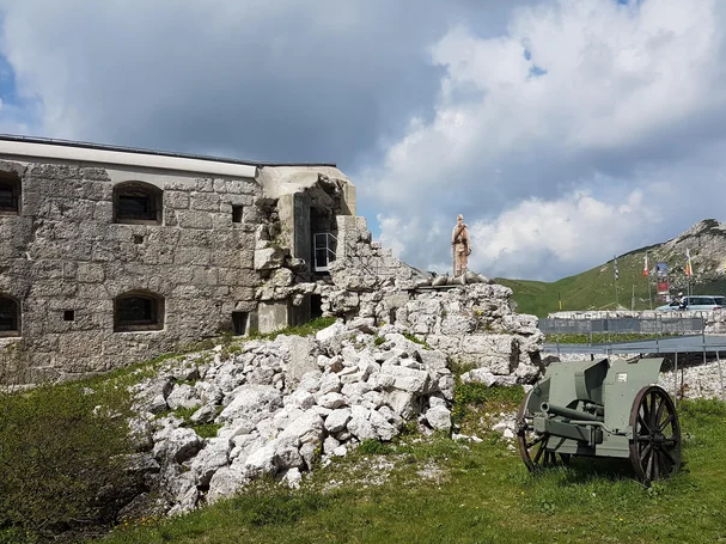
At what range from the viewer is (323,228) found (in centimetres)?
1849

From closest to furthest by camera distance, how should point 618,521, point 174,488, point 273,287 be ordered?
1. point 618,521
2. point 174,488
3. point 273,287

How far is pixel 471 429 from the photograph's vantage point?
9.98 metres

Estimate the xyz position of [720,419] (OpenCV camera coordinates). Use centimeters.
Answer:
(683, 281, 1120)

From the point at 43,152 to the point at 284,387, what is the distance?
8392 mm

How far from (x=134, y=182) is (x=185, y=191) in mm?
1306

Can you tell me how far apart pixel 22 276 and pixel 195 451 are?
24.8 ft

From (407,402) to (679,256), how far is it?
62052 millimetres

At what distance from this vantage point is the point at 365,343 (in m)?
12.1

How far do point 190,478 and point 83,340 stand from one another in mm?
7524

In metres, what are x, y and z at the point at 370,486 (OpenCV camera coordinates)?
(0.09, 2.78, 7.65)

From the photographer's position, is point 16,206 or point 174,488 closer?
point 174,488

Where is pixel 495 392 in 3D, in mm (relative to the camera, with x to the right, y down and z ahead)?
(2522, 2295, 11166)

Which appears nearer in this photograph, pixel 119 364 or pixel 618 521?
pixel 618 521

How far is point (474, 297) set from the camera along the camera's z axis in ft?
44.6

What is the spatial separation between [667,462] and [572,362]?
5.61ft

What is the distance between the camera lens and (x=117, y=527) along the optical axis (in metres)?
7.59

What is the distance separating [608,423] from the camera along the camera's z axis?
7295 mm

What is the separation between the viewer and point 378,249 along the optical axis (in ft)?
57.0

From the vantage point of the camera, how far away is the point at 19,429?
27.5 ft

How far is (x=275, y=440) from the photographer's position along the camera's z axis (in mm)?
8467

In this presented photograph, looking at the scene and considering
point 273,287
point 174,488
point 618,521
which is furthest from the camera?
point 273,287
